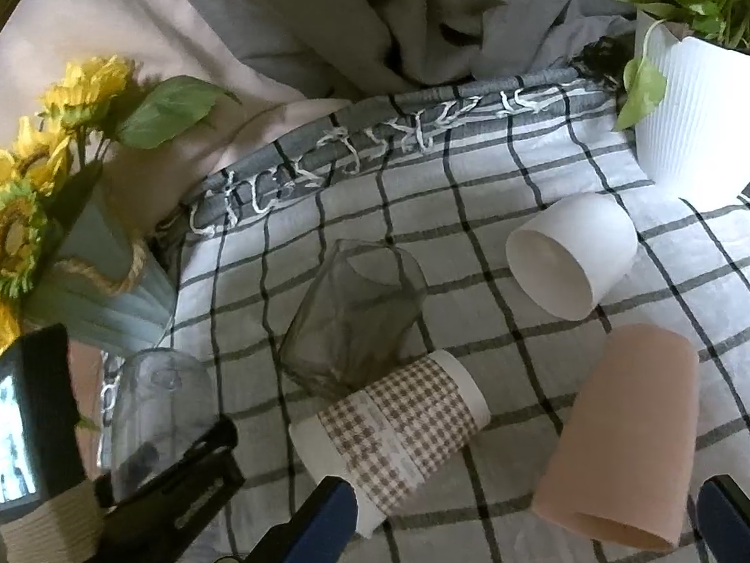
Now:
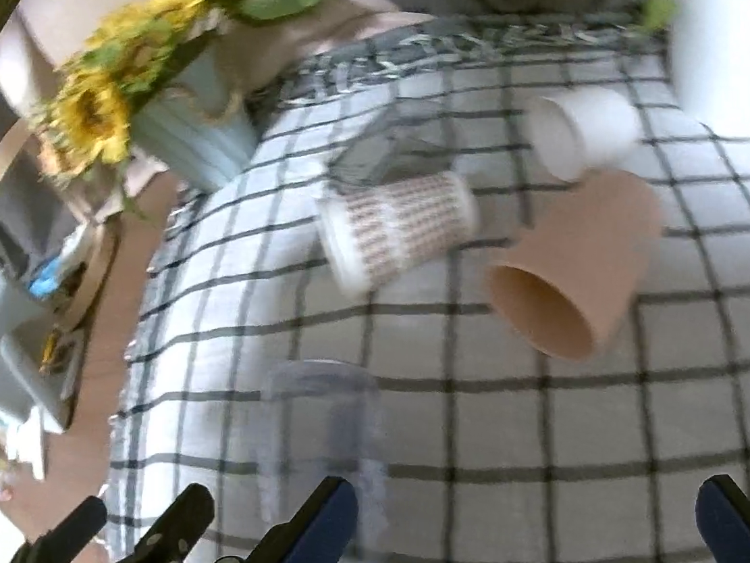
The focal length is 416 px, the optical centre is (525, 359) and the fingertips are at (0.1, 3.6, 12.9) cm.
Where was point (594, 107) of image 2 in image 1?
[591, 233]
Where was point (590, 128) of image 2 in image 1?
[589, 261]
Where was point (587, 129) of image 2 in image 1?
[587, 263]
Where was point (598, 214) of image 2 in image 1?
[646, 405]
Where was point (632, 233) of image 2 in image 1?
[682, 411]
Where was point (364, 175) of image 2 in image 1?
[319, 346]
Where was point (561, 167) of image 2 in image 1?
[558, 303]
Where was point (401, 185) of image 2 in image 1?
[386, 388]
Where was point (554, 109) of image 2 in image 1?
[542, 241]
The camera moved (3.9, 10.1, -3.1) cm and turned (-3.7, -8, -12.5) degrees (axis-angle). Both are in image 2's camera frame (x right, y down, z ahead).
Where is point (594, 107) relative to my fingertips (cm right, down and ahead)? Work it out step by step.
Match in image 1: (591, 233)
Lens distortion: too large to triangulate
Depth ≈ 24.7 cm
Right of the camera ≈ 4.7 cm
Down from the camera ≈ -17.4 cm
Offset = (right, down, depth) - fingertips = (4.7, -17.4, 24.7) - (0.1, 3.6, 12.9) = (4.6, -21.0, 11.8) cm
Between the fingers? no
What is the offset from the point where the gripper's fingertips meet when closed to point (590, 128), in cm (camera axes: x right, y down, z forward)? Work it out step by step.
Match in image 1: (589, 261)
Lens distortion: too large to triangulate
Depth ≈ 24.6 cm
Right of the camera ≈ 4.3 cm
Down from the camera ≈ -15.5 cm
Offset = (right, down, depth) - fingertips = (4.3, -15.5, 24.6) - (0.1, 3.6, 12.9) = (4.2, -19.1, 11.7) cm
Between the fingers? no
